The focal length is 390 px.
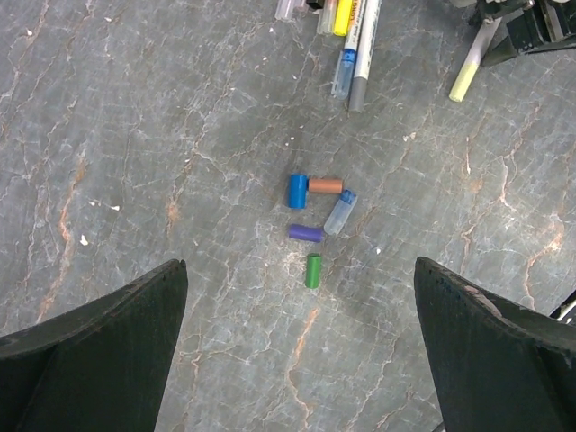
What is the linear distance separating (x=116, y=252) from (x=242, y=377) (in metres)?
0.175

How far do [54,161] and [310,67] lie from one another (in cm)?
26.5

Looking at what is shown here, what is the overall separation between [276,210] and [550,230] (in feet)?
0.831

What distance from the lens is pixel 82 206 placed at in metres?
0.389

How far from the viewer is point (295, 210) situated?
36.7 centimetres

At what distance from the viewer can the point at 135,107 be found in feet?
1.234

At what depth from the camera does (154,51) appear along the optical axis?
1.214 ft

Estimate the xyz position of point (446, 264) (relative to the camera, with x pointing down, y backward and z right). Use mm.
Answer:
(45, -357, 149)

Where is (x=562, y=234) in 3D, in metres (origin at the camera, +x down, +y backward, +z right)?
(0.017, -0.344, 0.252)

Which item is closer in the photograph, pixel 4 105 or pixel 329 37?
pixel 329 37

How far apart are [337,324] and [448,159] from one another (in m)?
0.186

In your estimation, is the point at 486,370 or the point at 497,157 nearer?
the point at 486,370

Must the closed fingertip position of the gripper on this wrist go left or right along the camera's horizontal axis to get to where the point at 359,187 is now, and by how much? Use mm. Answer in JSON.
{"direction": "right", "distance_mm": 63}

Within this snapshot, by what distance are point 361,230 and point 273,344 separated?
0.140 meters

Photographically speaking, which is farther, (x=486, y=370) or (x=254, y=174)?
(x=254, y=174)

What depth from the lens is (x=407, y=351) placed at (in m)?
0.367

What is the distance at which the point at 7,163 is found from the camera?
1.291ft

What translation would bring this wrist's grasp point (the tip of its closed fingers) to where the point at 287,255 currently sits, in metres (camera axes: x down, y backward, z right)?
(0.018, -0.223, -0.004)

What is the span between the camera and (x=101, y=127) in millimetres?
381

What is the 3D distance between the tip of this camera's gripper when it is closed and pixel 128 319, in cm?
6.7

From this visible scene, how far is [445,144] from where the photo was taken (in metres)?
0.349

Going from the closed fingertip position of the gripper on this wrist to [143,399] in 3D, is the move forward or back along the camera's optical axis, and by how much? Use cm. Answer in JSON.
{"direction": "back", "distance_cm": 3.9}

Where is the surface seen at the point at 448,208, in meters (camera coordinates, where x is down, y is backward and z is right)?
(-0.007, -0.353, 0.149)

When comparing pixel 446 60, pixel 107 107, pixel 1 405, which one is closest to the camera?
pixel 1 405

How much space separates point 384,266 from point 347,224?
0.053 metres

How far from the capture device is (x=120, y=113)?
0.378 m

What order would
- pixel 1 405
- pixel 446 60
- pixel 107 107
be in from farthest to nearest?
pixel 107 107
pixel 446 60
pixel 1 405
